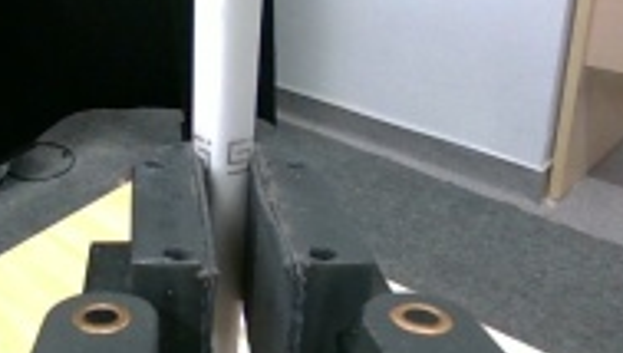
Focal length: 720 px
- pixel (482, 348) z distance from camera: 2.7 in
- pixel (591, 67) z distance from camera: 59.8 in
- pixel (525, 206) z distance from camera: 65.6 in
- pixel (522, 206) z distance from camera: 65.5 in
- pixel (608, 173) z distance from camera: 69.3 in
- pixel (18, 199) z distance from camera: 66.8 in
